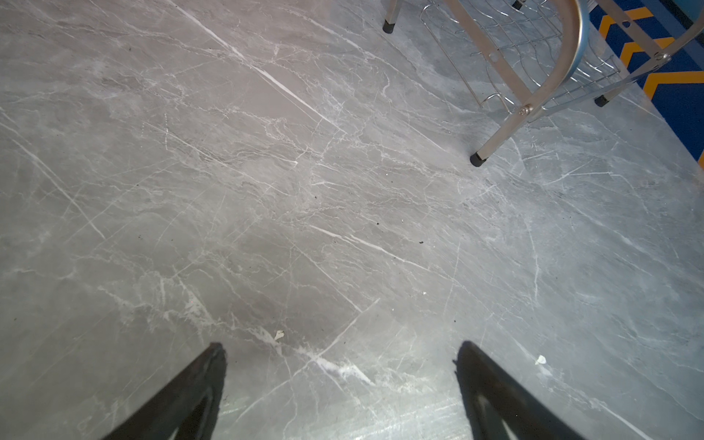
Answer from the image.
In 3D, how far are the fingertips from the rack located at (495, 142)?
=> 27.9 centimeters
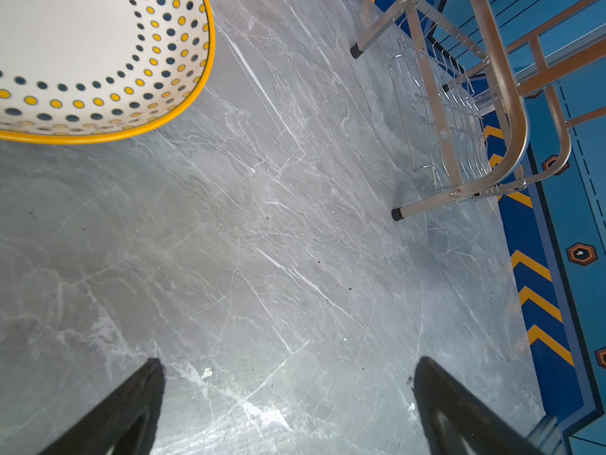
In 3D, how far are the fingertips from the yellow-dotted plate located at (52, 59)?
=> 21.5 centimeters
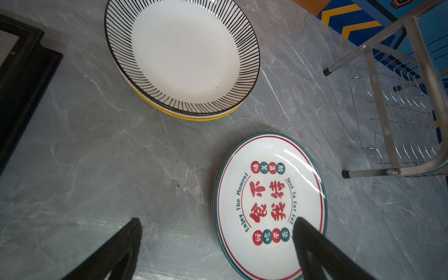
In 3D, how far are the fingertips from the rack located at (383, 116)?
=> 36.0 centimeters
